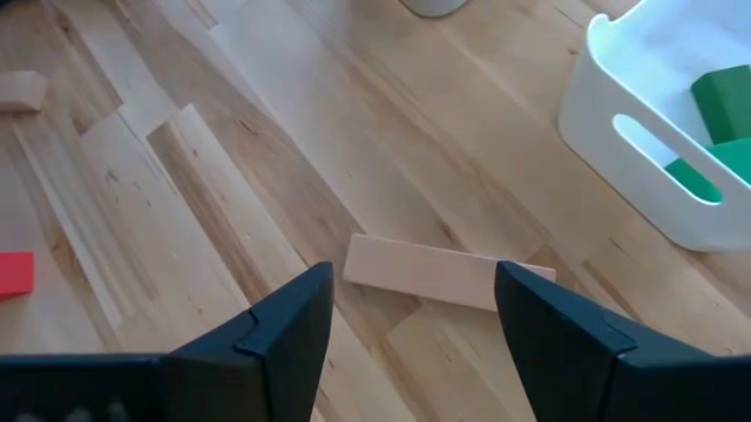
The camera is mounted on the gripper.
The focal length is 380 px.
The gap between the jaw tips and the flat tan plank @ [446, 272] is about 0.13 m.
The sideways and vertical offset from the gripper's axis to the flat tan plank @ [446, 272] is 0.03 m right and 0.06 m down.
